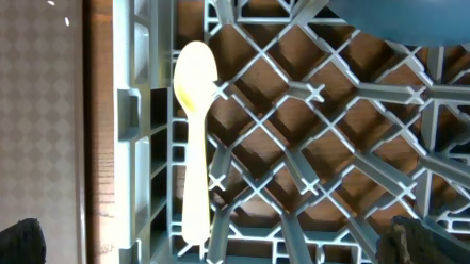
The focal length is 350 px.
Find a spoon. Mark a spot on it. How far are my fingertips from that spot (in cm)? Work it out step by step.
Where the fingertips would meet: at (206, 247), depth: about 9.5 cm
Spoon: at (195, 75), depth: about 25.5 cm
Ahead = object depth - fingertip depth = 25.5 - 9.5 = 16.0 cm
Right of the fingertips: about -0.9 cm
Down from the fingertips: about -6.9 cm
Distance = sqrt(ahead^2 + right^2 + down^2) = sqrt(16.0^2 + (-0.9)^2 + (-6.9)^2) = 17.4 cm
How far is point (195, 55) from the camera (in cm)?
25.1
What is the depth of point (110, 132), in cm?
30.1
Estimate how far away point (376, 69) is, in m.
0.267
